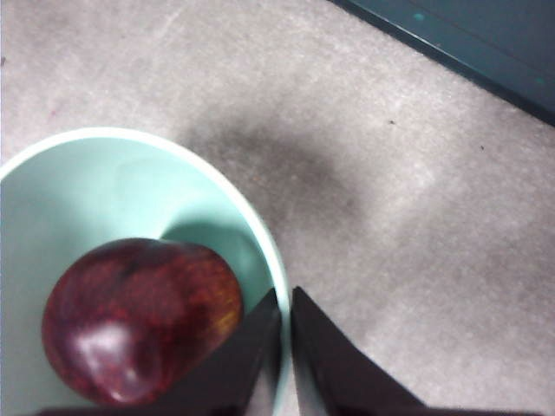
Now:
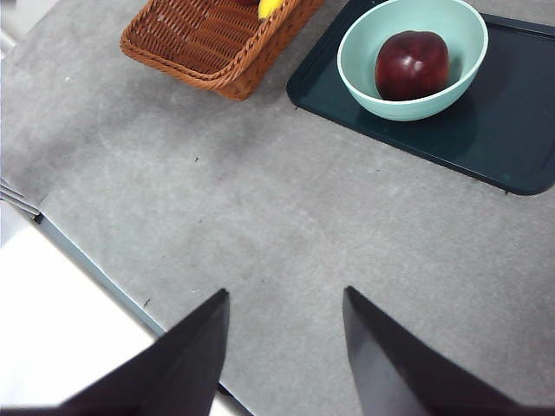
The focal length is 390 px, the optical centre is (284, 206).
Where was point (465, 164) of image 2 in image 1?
out of view
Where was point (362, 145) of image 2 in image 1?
[359, 51]
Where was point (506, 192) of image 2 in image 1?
out of view
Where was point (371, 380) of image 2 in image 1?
on the gripper
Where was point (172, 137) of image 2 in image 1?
out of view
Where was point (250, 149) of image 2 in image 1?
[107, 45]
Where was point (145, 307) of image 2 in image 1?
out of view
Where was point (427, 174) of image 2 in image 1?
[509, 143]
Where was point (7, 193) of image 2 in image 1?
out of view
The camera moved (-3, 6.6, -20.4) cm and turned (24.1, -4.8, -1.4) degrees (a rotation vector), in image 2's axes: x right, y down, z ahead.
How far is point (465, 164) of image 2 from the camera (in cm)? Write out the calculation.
In image 1: out of view, so can't triangulate
Depth ~ 32.7 cm
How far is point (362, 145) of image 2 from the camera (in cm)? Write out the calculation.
In image 1: (359, 51)
Lens distortion: small
Corrected for the turn = (359, 51) rotated by (-24.1, 4.8, 1.4) degrees = (389, 224)
Disparity in y = 224 - 145 = 79 px
Pixels from centre = 224 - 206 = 18 px
Depth = (focal length * move down - pixels from centre * move ahead) / disparity = (390 * 6.6 - 18 * (-20.4)) / 79 = (2574 - (-367.2)) / 79 = 2941.2 / 79 = 37.2 cm
